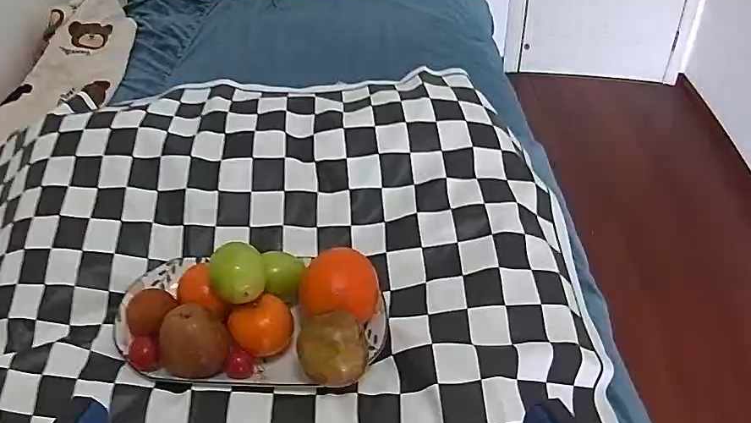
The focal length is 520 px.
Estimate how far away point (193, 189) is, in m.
0.608
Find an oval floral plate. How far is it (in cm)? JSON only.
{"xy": [282, 370], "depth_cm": 49.2}
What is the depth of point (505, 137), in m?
0.633
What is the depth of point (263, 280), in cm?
48.1
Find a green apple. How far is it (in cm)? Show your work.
Location: (235, 266)
Edges: (237, 242), (237, 304)
Size in pixels = 304 - 242 = 62 px
Actual size ~ 5.7 cm
Depth = focal length * actual size / size in pixels = 520 * 5.7 / 62 = 47.8 cm
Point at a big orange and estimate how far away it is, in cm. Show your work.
Location: (339, 278)
Edges: (302, 277), (378, 287)
Size in pixels = sqrt((378 - 302)**2 + (287 - 277)**2) = 77 px
Actual size ~ 7.2 cm
Depth = focal length * actual size / size in pixels = 520 * 7.2 / 77 = 48.6 cm
